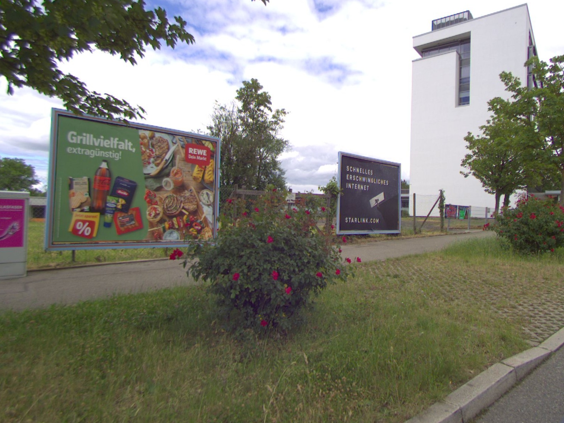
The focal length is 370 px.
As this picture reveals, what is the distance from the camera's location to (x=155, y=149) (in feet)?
29.9

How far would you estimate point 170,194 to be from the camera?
30.6 feet

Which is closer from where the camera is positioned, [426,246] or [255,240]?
[255,240]

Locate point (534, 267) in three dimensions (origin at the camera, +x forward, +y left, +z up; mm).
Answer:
(8215, -5805, -1229)

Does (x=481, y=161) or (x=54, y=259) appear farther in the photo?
(x=481, y=161)

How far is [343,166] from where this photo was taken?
42.6ft

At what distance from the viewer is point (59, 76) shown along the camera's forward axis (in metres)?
3.33

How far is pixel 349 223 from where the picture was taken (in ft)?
43.1

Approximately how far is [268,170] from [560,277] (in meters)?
35.1

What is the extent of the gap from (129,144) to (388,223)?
9.92 meters

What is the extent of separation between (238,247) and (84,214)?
557 cm

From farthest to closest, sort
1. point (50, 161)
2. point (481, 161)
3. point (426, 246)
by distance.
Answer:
point (481, 161) > point (426, 246) > point (50, 161)

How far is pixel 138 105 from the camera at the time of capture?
14.8ft

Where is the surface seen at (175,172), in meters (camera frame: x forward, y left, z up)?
(9.38, 2.65, 0.93)

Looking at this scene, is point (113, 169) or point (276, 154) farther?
point (276, 154)

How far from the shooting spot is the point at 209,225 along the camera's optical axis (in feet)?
32.1

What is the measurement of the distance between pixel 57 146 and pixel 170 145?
237 centimetres

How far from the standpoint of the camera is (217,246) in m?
4.15

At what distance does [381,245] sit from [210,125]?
2701 cm

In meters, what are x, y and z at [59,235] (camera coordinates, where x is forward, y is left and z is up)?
(7.93, 4.57, -0.48)

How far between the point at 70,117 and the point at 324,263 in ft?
20.6

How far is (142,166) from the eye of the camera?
8.92m

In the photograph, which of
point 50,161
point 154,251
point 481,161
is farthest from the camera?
point 481,161
